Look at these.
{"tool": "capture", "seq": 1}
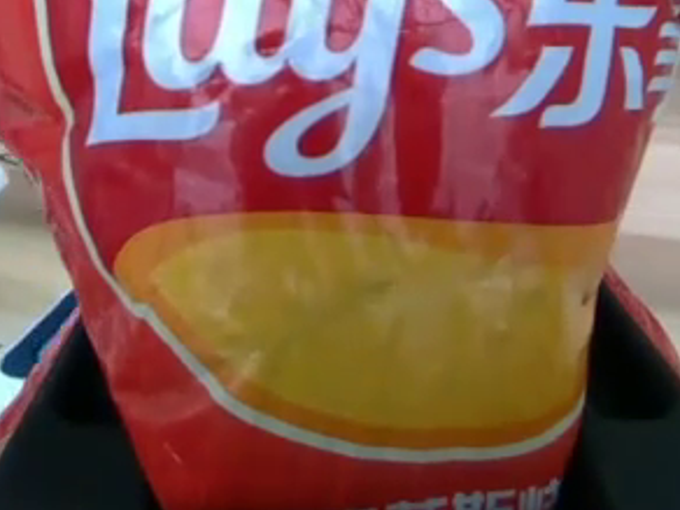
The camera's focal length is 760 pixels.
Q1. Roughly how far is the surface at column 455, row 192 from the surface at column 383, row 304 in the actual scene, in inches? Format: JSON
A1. {"answer_in": 0.4}

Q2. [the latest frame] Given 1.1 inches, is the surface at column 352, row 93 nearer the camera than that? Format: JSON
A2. {"answer": false}

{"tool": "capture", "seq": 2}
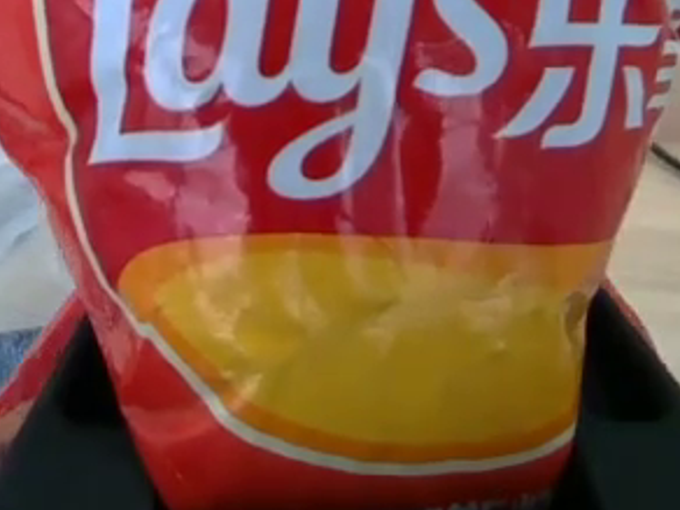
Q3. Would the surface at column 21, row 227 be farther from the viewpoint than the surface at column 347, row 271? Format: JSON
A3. {"answer": true}

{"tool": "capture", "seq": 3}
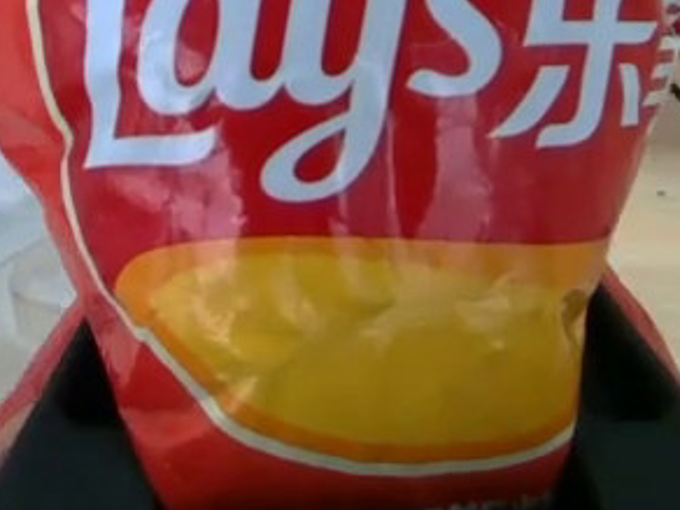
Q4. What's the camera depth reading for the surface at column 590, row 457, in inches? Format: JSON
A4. {"answer_in": 3.1}

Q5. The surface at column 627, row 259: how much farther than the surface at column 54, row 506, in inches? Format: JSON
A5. {"answer_in": 10.1}

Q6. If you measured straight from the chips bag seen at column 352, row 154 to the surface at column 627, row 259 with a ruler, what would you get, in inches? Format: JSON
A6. {"answer_in": 11.5}

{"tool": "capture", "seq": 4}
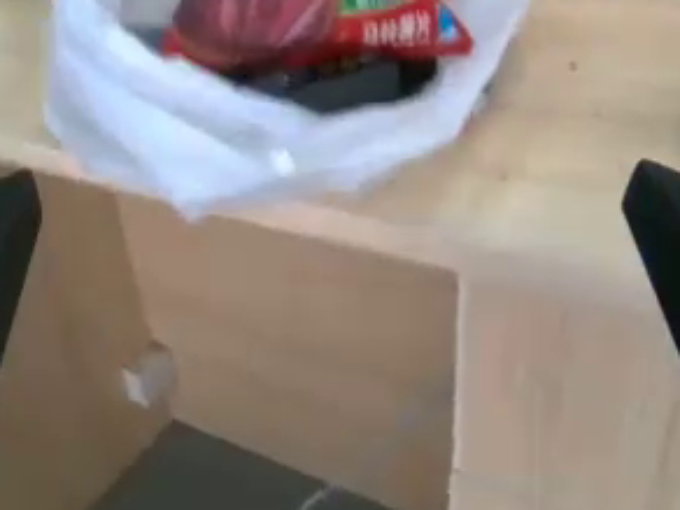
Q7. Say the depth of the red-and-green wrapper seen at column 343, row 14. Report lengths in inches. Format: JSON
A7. {"answer_in": 13.6}

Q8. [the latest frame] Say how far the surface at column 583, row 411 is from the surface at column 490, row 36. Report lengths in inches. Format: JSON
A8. {"answer_in": 7.1}

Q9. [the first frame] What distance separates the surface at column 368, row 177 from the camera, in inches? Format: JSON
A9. {"answer_in": 2.5}

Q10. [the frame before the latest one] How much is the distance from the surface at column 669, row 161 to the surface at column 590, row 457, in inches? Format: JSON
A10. {"answer_in": 13.4}

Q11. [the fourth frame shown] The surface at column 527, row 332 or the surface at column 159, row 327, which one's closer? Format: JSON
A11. {"answer": "surface at column 527, row 332"}

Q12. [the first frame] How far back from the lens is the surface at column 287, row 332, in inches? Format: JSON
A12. {"answer_in": 2.6}

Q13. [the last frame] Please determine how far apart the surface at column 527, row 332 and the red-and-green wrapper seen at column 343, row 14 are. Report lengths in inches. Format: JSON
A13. {"answer_in": 6.4}

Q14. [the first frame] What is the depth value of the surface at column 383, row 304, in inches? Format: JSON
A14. {"answer_in": 2.6}

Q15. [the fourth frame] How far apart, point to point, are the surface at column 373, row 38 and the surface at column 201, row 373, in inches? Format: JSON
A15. {"answer_in": 45.4}

